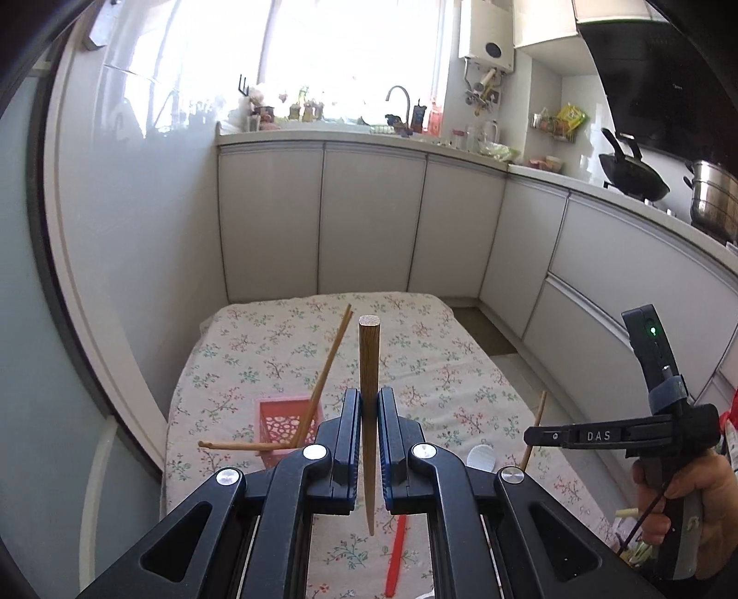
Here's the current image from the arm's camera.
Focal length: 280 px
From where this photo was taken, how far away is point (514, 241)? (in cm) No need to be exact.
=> 108 cm
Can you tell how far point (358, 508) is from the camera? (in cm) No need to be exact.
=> 30 cm
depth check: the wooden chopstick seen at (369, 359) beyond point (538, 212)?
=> no
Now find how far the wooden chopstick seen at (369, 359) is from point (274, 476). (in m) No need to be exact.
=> 0.06 m
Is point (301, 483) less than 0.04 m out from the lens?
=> no
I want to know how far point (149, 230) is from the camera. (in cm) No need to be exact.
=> 45 cm
